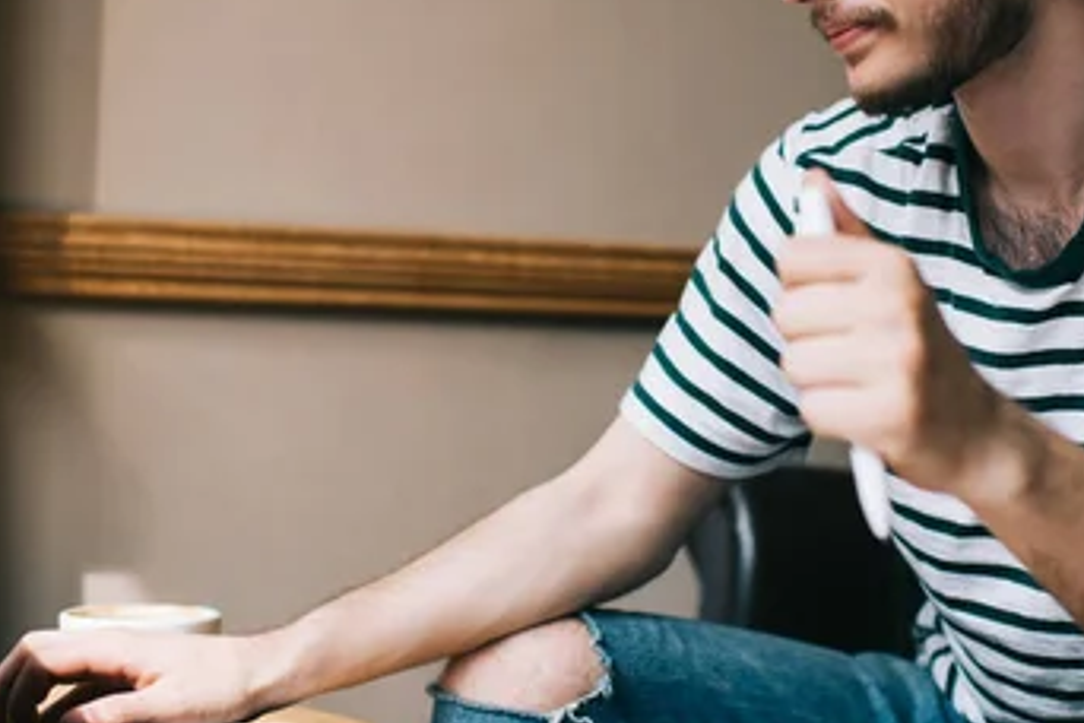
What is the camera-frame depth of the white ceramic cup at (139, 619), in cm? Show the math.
Edges: (58, 615), (222, 620)
Real size across the line of sight ≈ 11.0 cm
Apparent size = √((222 - 58)² + (620 - 615)²) = 164 px
Focal length ≈ 1750 px
Depth = focal length × real size / apparent size = 1750 × 11.0 / 164 = 117.4 cm
